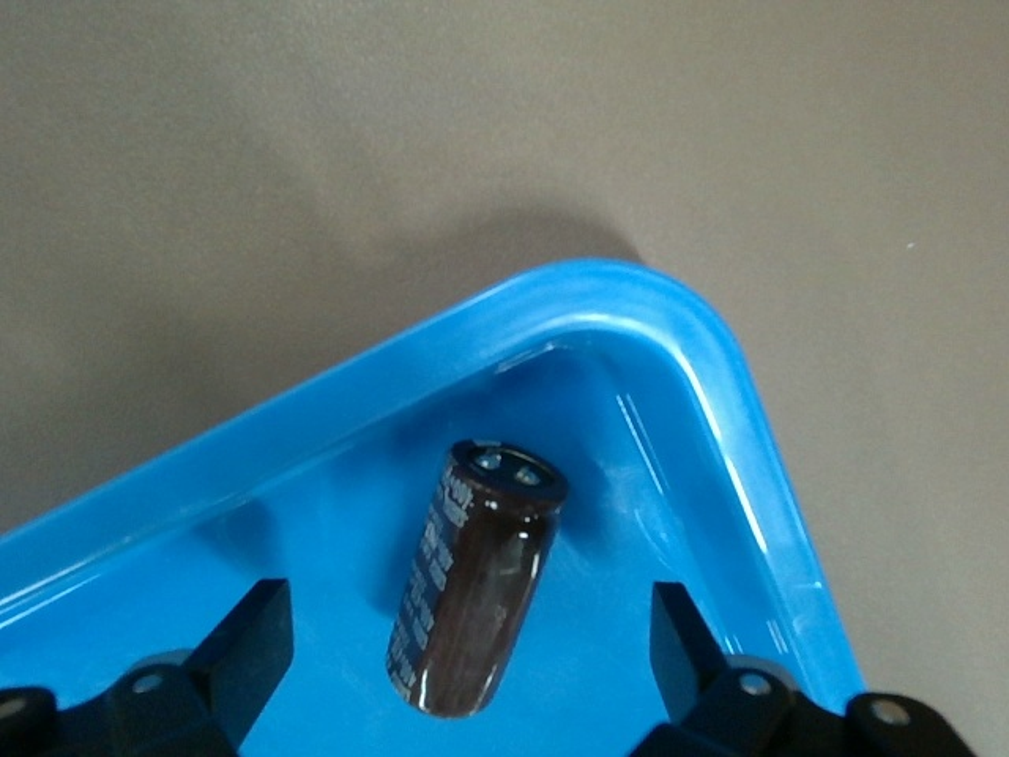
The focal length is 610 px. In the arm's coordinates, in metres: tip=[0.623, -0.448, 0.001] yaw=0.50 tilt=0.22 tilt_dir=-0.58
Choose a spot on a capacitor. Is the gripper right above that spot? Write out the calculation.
Capacitor: at (475, 593)
Spot straight below the gripper: (471, 616)
Offset right in the picture ~ 0.001 m
Offset up in the picture ~ 0.025 m
Picture right, in the arm's axes = (cos(yaw), sin(yaw)) = (cos(0.50), sin(0.50)) = (0.878, 0.479)
Picture up, in the arm's axes = (-sin(yaw), cos(yaw)) = (-0.479, 0.878)
Move = offset right * picture right + offset up * picture up = 0.001 * (0.878, 0.479) + 0.025 * (-0.479, 0.878) = (-0.011, 0.022) m
Goal = tip + move = (0.623, -0.448) + (-0.011, 0.022) = (0.612, -0.426) m
Distance to move = sqrt((-0.011)**2 + 0.022**2) = 0.025 m
Lined up (within 0.02 m)? 0.025 >= 0.02, so no
